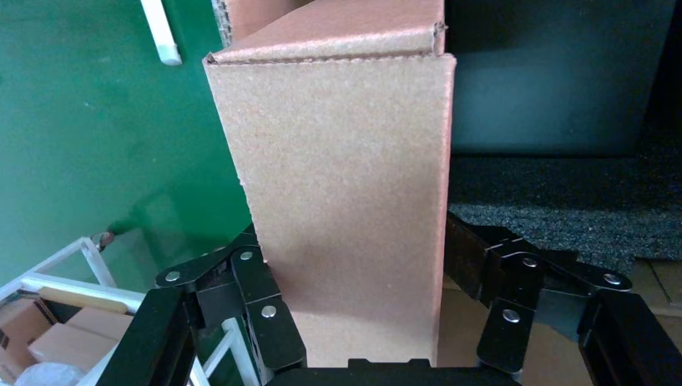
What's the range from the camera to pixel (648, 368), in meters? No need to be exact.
Around 0.08 m
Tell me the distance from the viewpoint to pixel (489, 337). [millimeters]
Around 86 mm
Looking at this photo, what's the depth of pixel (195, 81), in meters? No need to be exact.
Around 1.21 m
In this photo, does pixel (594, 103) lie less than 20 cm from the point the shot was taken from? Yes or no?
No
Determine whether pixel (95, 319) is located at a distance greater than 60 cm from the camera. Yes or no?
Yes
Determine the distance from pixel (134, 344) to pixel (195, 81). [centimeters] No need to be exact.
Around 127 cm
